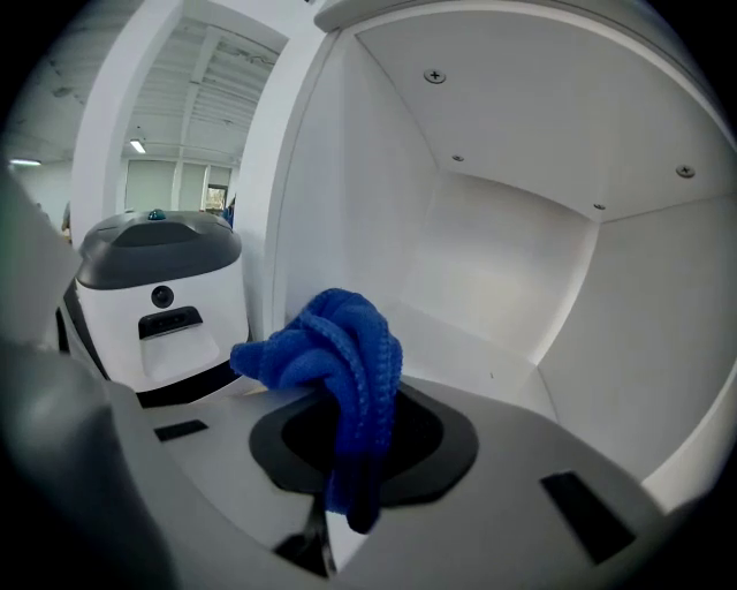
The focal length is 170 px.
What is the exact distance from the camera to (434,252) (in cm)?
26.4

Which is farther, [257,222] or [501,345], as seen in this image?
[257,222]

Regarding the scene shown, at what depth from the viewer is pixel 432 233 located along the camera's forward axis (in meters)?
0.258

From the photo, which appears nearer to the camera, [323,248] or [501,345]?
[323,248]

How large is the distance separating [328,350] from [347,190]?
0.102m

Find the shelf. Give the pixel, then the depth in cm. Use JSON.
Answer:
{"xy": [485, 345], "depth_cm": 23.2}

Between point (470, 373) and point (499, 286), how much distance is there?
14.2 centimetres

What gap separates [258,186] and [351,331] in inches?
34.40

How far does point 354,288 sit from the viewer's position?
0.164m

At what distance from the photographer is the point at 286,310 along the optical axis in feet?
0.360

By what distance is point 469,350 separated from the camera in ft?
0.689

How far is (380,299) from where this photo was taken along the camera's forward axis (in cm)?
22.5

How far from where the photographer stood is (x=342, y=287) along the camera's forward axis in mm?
148

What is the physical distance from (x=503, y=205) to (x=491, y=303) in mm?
146

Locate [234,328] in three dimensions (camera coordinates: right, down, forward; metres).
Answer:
(-0.415, 0.115, 0.449)

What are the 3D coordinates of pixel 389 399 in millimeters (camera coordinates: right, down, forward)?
(9, 52, 76)

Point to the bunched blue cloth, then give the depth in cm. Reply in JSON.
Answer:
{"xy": [332, 352], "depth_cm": 8.8}

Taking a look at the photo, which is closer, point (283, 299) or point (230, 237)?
point (283, 299)

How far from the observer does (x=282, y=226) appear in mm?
87
